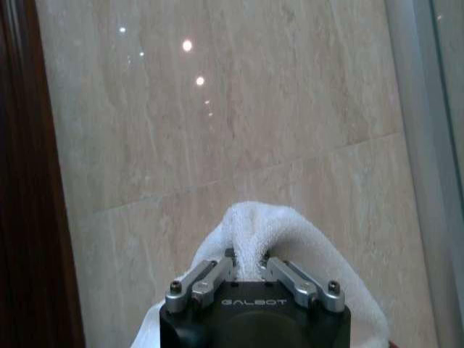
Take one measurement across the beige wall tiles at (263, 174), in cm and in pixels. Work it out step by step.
Physical size: about 50.9 cm
Edge pixels: (61, 174), (410, 174)
Size in the image = 410 - 61 = 349 px
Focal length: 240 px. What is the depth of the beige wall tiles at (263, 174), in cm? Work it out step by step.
Depth = focal length * physical size / size in the image = 240 * 50.9 / 349 = 35.0 cm
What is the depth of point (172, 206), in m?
0.339
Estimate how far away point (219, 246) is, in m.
0.201
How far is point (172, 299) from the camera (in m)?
0.123
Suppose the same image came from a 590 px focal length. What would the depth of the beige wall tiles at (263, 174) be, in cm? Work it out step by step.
Depth = focal length * physical size / size in the image = 590 * 50.9 / 349 = 86.0 cm
